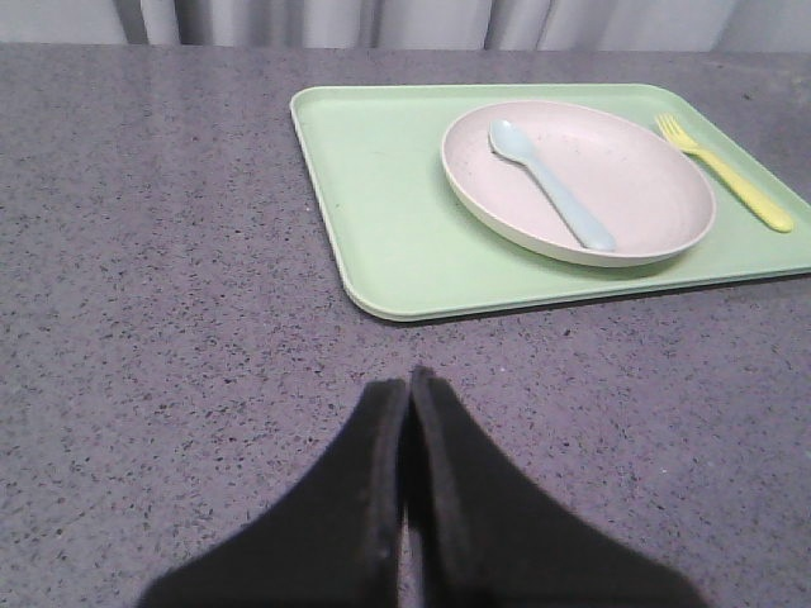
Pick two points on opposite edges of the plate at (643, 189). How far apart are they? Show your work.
Real span: about 19.3 cm
Edges: (441, 150), (714, 218)
Apparent span = sqrt((714 - 441)^2 + (218 - 150)^2) = 281 px
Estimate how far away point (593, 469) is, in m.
0.30
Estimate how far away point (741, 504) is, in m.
0.30
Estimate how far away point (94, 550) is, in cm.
24.7
